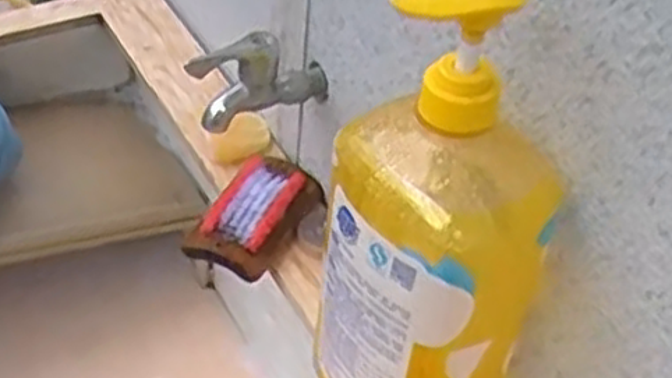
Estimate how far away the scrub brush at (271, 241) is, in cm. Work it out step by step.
Opposite edges: (291, 162), (210, 264)
Physical size across the view ≈ 9.7 cm
Size in the image = sqrt((291 - 210)^2 + (264 - 162)^2) = 130 px
Focal length ≈ 920 px
Distance from the camera = focal length * physical size / size in the image = 920 * 9.7 / 130 = 68.6 cm
